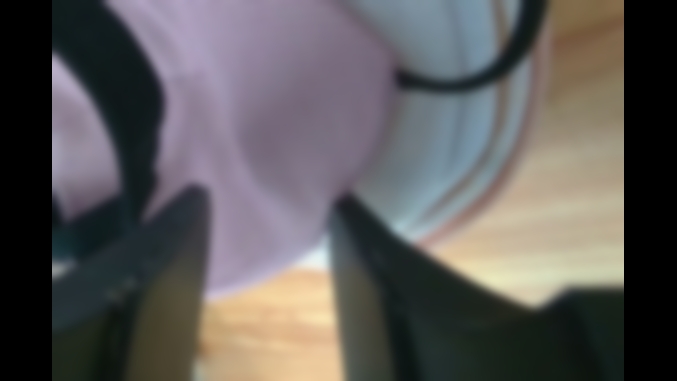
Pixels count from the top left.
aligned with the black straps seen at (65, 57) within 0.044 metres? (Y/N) N
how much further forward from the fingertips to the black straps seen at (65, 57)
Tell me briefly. 0.015 metres in the pointing direction.
